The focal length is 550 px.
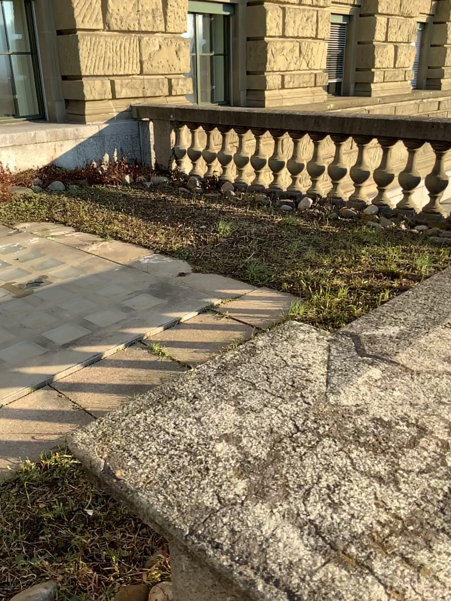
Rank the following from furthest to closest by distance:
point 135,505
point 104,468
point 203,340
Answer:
1. point 203,340
2. point 104,468
3. point 135,505

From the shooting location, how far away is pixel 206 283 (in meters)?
3.26

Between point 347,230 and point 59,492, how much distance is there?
2.91 metres

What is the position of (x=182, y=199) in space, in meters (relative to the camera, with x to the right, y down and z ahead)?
(-0.38, -0.91, 4.97)

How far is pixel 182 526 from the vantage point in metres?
0.63

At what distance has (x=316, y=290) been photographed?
10.2ft

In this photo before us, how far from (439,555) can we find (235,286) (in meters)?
2.69

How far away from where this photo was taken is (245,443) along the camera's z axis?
72 centimetres

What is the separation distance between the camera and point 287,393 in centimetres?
83

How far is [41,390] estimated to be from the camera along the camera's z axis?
2.29 metres

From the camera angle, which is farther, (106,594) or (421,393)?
(106,594)

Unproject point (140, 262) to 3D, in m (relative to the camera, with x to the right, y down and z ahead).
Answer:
(-0.55, -0.25, 3.59)

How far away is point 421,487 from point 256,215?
394cm

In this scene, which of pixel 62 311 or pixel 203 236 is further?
pixel 203 236

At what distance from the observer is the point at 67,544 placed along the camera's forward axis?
158 cm

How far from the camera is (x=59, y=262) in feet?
11.9

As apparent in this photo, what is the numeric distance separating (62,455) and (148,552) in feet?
1.74

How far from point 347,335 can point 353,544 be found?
475mm

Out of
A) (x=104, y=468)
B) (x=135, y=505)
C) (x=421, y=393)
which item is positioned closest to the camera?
(x=135, y=505)

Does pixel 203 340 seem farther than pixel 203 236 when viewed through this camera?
No

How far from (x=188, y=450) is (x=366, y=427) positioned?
0.79 ft

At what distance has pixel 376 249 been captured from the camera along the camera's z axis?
3630 mm

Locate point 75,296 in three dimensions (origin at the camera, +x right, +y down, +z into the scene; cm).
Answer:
(-84, -2, 309)
